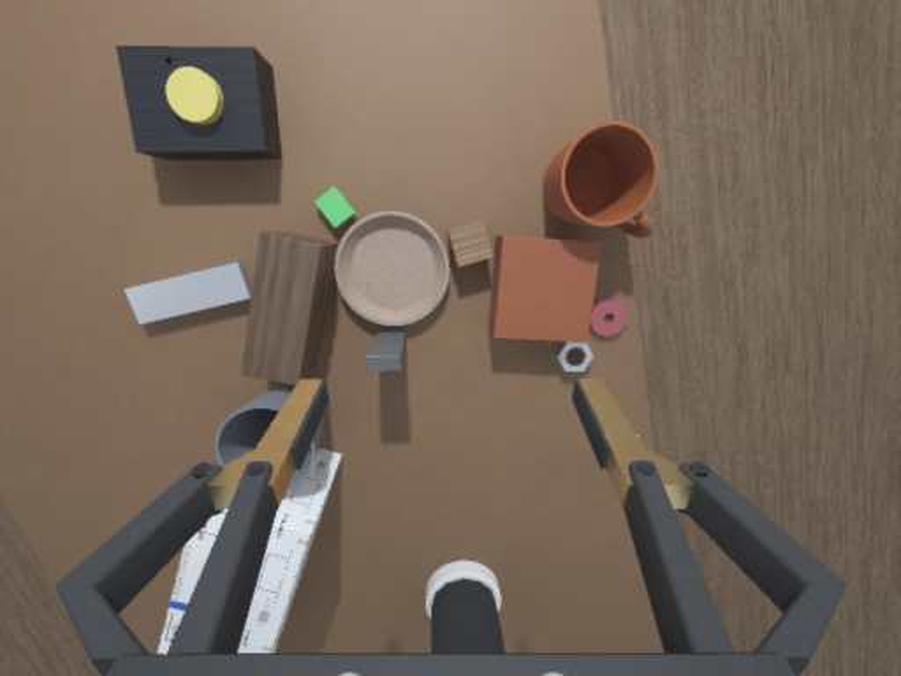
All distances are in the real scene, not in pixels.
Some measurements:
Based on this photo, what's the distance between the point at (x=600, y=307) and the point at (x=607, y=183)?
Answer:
Approx. 11.9cm.
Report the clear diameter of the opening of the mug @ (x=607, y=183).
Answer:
Approx. 7.2cm.
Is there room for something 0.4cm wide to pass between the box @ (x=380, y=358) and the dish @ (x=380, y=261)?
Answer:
Yes.
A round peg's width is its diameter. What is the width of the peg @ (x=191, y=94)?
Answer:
Approx. 3.8cm.
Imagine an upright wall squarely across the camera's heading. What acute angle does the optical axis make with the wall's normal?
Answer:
Approx. 75 degrees.
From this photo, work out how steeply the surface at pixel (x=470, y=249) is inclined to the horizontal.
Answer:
Approx. 0 degrees.
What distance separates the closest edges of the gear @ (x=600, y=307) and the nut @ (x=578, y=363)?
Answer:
Approx. 1.4cm.
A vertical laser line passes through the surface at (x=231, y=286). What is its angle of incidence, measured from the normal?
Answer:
Approx. 0 degrees.
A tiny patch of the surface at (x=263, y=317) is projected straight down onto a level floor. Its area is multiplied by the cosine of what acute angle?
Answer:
Approx. 0 degrees.
